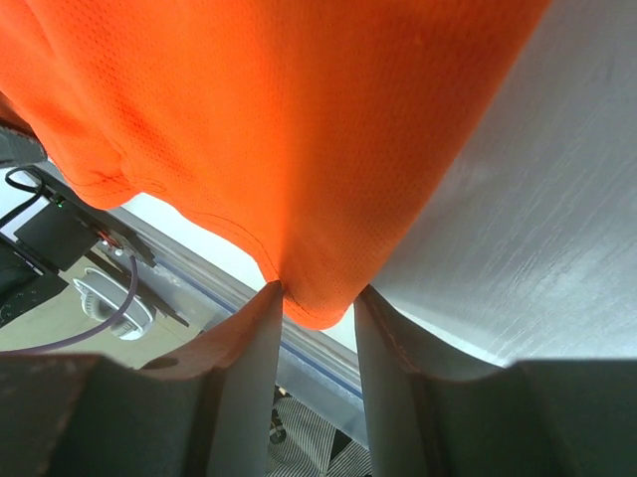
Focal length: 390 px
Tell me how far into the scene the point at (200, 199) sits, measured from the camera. It's about 15.6 cm away.
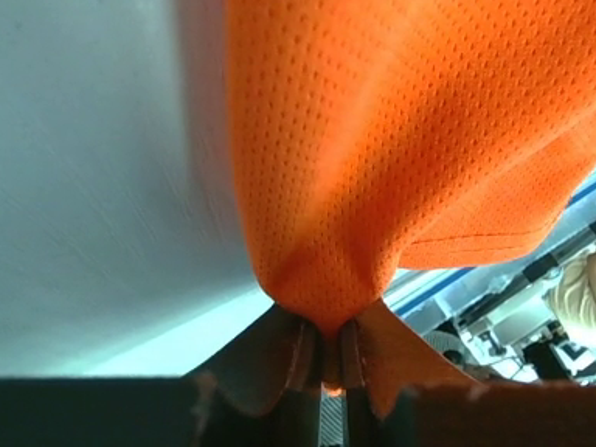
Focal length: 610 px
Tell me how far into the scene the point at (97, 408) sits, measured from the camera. It's about 3.4 cm away.
